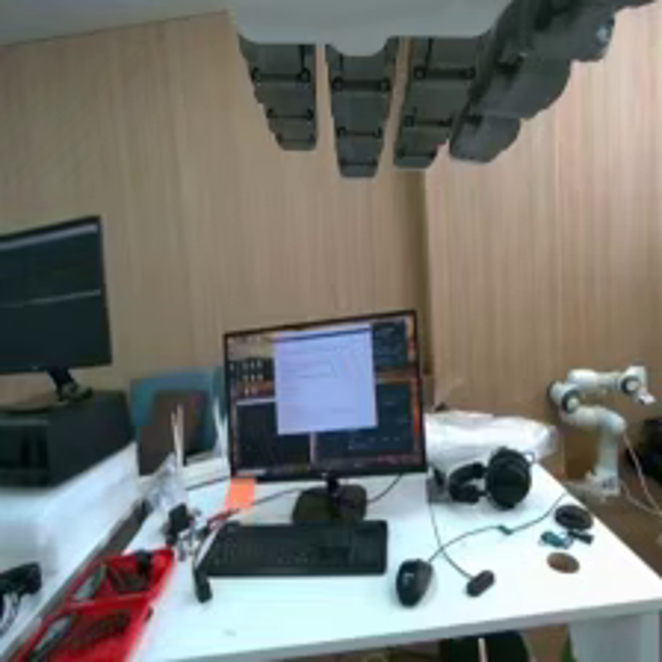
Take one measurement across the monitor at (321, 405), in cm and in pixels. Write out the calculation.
Real span ≈ 52.7 cm
Edge pixels: (229, 415), (420, 396)
Span in the image = √((420 - 229)² + (415 - 396)²) = 192 px
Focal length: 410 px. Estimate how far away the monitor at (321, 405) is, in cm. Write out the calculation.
Depth = focal length × real span / span in the image = 410 × 52.7 / 192 = 112.5 cm
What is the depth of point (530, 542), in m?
0.894
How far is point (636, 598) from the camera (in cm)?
72.6
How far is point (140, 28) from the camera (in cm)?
267.9
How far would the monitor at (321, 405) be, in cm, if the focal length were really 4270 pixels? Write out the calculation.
Depth = focal length × real span / span in the image = 4270 × 52.7 / 192 = 1172.0 cm
